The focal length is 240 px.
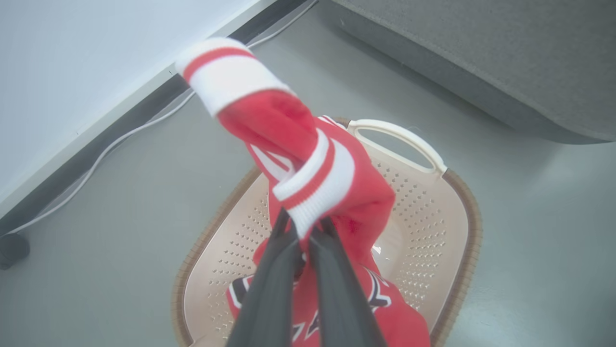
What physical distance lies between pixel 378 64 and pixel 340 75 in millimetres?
84

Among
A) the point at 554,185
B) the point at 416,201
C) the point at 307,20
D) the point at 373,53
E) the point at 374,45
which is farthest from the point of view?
the point at 307,20

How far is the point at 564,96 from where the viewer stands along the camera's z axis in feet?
0.855

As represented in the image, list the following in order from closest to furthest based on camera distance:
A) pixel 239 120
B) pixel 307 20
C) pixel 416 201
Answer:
1. pixel 239 120
2. pixel 416 201
3. pixel 307 20

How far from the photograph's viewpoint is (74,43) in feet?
1.127

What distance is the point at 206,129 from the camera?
1.606 feet

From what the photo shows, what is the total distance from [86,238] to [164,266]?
18.7cm

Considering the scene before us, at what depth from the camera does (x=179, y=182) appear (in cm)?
45.1

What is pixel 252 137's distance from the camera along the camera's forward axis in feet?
0.261

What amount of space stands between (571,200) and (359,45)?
0.486 metres

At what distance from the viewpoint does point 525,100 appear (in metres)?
0.298

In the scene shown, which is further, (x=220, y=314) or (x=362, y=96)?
(x=362, y=96)

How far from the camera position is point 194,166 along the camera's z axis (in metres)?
0.460

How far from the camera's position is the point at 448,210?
0.851 feet

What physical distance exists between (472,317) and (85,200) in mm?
715

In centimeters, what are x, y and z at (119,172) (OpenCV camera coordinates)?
(-39.6, -2.1, 47.4)

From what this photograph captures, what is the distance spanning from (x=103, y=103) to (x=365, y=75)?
52.5 centimetres

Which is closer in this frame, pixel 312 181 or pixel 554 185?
pixel 312 181

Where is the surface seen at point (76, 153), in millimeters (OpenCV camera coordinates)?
(-468, -59, 448)

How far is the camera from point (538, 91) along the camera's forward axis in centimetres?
28.0

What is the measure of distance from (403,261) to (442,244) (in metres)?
0.081

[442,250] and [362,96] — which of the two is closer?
[442,250]

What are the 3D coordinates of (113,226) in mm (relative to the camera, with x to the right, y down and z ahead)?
(-376, 83, 434)
